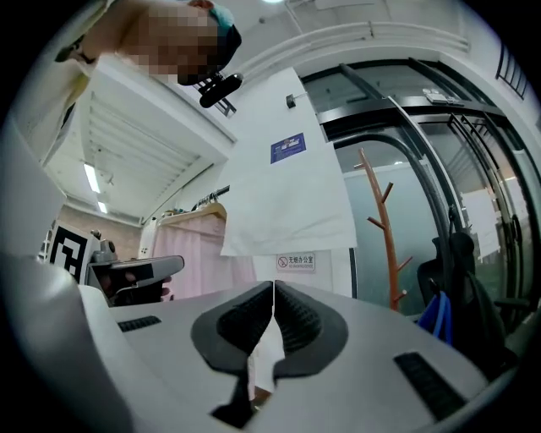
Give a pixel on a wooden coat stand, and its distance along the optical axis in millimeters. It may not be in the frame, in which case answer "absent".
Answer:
(388, 236), 402 mm
